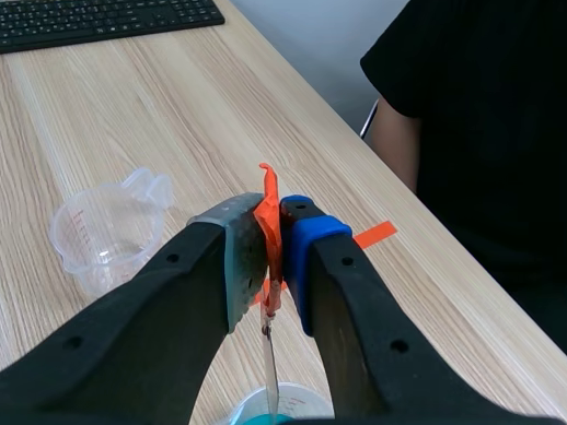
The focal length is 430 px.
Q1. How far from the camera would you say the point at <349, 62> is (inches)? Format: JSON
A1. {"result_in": 36.7}

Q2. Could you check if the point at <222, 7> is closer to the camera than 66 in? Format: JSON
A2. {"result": true}

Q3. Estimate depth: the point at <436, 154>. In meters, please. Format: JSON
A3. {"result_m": 0.660}

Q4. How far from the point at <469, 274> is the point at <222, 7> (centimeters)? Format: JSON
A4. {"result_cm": 65.3}

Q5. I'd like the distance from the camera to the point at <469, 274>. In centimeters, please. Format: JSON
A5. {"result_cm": 51.1}

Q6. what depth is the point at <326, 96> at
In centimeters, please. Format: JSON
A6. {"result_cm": 100.3}

